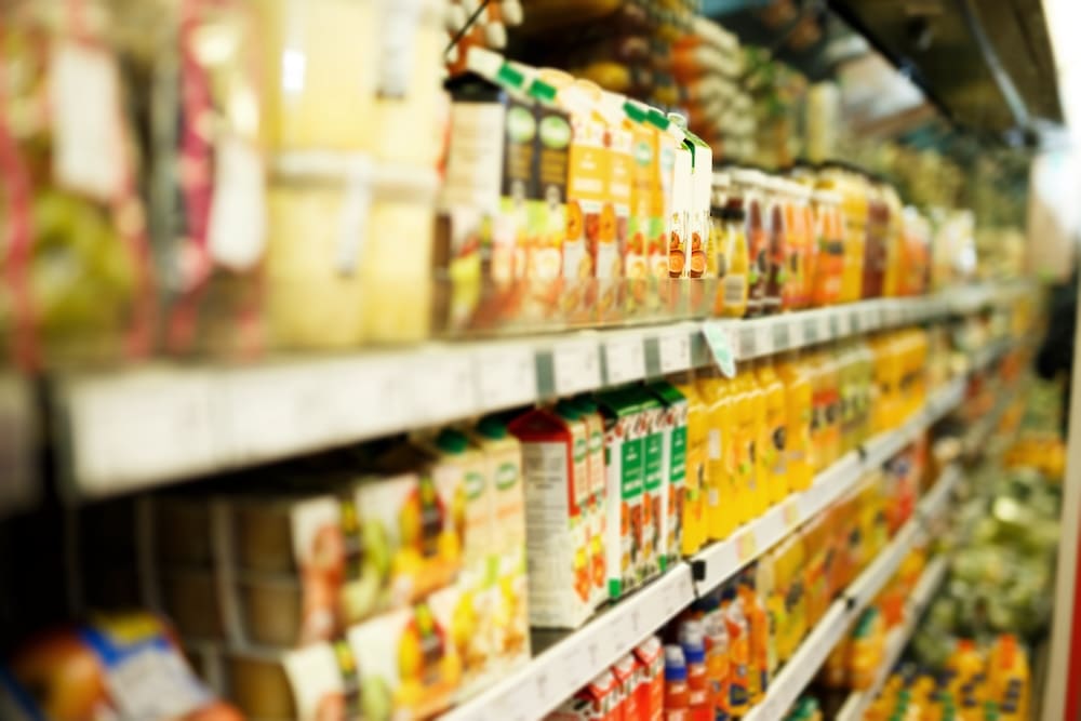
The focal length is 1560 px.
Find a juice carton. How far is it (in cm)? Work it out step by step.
Pixel: (583, 194)
Endpoints: (568, 75), (587, 317)
Span in pixels = √((587 - 568)² + (317 - 75)²) = 243 px
Real span ≈ 24.2 cm
Depth = focal length · real span / span in pixels = 1560 · 24.2 / 243 = 155.4 cm
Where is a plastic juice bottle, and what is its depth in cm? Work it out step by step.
Pixel: (695, 466)
Endpoints: (693, 377), (695, 552)
Span in pixels = √((695 - 693)² + (552 - 377)²) = 175 px
Real span ≈ 21.3 cm
Depth = focal length · real span / span in pixels = 1560 · 21.3 / 175 = 189.9 cm
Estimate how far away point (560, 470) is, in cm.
156.4
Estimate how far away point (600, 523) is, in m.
1.636
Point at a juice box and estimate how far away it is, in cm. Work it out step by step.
Pixel: (507, 537)
Endpoints: (494, 416), (516, 663)
Span in pixels = √((516 - 494)² + (663 - 416)²) = 248 px
Real span ≈ 23.0 cm
Depth = focal length · real span / span in pixels = 1560 · 23.0 / 248 = 144.7 cm
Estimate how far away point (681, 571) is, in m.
1.802
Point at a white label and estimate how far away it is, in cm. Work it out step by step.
Pixel: (87, 120)
Endpoints: (77, 43), (96, 198)
Span in pixels = √((96 - 77)² + (198 - 43)²) = 156 px
Real span ≈ 10.4 cm
Depth = focal length · real span / span in pixels = 1560 · 10.4 / 156 = 104.0 cm
